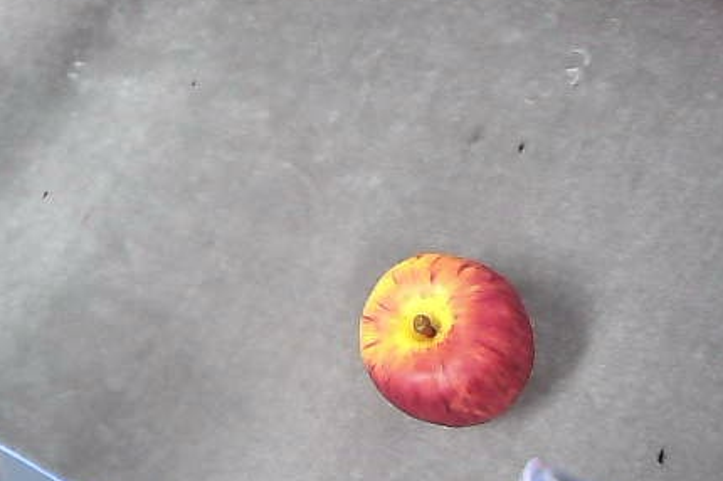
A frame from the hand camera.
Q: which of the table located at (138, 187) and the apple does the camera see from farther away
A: the table
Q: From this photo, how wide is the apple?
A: 6.8 centimeters
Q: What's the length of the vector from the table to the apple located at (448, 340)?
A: 25.1 centimeters
